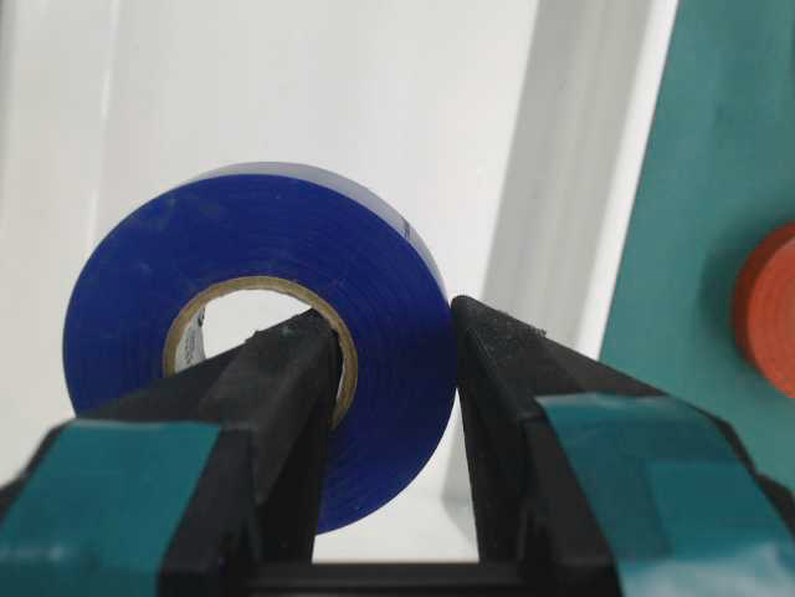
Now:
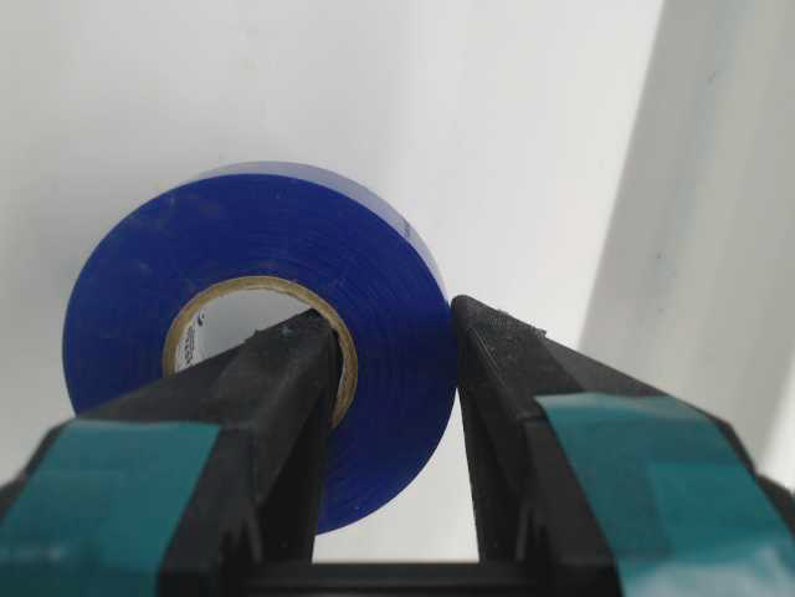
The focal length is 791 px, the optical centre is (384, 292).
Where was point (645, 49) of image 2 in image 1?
[523, 69]
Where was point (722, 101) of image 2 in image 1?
[569, 99]
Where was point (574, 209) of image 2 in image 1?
[485, 168]
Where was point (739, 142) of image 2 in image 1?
[577, 123]
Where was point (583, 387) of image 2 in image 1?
on the gripper
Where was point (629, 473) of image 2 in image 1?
on the gripper
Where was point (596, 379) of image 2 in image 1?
on the gripper
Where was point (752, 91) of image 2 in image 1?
[583, 93]
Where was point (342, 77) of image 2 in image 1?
[341, 92]
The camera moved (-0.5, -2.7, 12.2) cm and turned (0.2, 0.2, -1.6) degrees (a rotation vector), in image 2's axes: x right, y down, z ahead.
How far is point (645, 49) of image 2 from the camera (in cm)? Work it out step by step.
In image 1: (523, 69)
Lens distortion: small
Without the rotation = (523, 69) rotated by (-0.2, -0.2, 1.6) degrees = (526, 76)
Parallax in x = 526 - 645 = -119 px
Pixels from centre = 526 - 384 = 142 px
Depth = (focal length × move right - pixels from centre × move ahead) / parallax = (791 × (-0.5) - 142 × 12.2) / (-119) = (-395.5 - 1732.4) / (-119) = -2127.9 / (-119) = 17.9 cm
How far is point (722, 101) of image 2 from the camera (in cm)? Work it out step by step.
In image 1: (569, 99)
Lens distortion: small
Without the rotation = (569, 99) rotated by (-0.2, -0.2, 1.6) degrees = (571, 107)
Parallax in x = 571 - 722 = -151 px
Pixels from centre = 571 - 384 = 187 px
Depth = (focal length × move right - pixels from centre × move ahead) / parallax = (791 × (-0.5) - 187 × 12.2) / (-151) = (-395.5 - 2281.4) / (-151) = -2676.9 / (-151) = 17.7 cm
